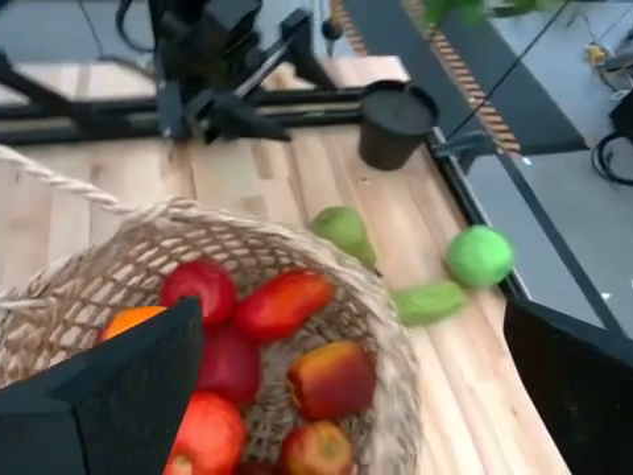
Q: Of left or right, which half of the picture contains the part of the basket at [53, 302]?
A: left
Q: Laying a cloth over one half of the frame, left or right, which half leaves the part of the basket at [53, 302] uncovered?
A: right
